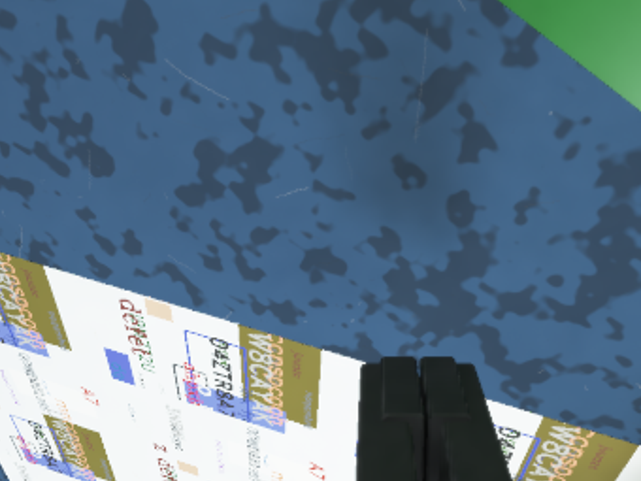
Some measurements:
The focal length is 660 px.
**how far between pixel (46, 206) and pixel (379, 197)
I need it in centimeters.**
11.3 cm

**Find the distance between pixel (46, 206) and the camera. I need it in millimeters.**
219 mm

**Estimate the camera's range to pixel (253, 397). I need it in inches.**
9.6 in

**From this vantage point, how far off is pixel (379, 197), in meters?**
0.170 m

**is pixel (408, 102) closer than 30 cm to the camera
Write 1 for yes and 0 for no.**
1

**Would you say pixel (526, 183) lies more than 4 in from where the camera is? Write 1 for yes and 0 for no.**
1

